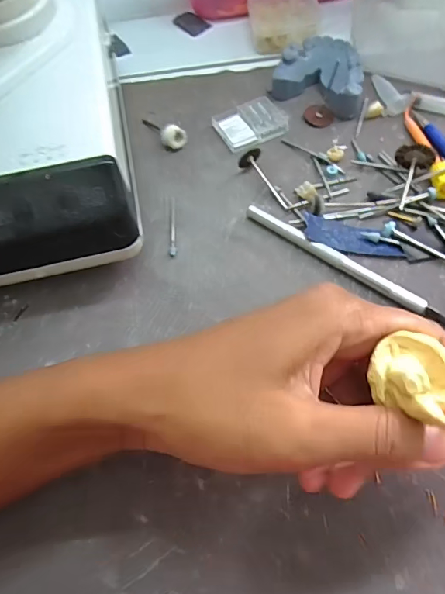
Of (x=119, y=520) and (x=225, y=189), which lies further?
(x=225, y=189)

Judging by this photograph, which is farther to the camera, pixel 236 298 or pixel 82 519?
pixel 236 298

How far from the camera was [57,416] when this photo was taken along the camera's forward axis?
0.525ft

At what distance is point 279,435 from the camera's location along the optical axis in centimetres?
14.1

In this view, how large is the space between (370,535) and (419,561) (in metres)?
0.021

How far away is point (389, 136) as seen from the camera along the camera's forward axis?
30.3cm

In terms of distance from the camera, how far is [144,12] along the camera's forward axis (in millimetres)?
393

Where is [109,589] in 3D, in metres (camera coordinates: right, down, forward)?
(-0.047, 0.122, 0.185)

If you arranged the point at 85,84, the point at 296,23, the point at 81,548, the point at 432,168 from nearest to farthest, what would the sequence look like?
the point at 81,548
the point at 85,84
the point at 432,168
the point at 296,23

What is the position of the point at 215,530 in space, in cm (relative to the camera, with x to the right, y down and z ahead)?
(-0.3, 10.2, 19.4)

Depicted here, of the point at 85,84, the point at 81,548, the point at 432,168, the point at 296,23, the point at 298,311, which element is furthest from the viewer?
the point at 296,23

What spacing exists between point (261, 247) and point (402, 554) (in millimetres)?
166

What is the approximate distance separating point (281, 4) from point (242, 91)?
92mm

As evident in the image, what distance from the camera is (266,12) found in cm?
35.6

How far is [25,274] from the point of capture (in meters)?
0.233

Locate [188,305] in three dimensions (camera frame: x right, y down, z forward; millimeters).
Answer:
(-19, 5, 247)

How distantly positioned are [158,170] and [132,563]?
0.227 metres

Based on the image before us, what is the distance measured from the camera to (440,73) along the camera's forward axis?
1.066ft

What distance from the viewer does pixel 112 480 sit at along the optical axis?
0.204 m

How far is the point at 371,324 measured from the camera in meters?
0.168

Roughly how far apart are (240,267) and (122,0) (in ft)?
1.020

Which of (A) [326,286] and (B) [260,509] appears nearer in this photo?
(A) [326,286]

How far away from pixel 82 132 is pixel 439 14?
0.943 feet
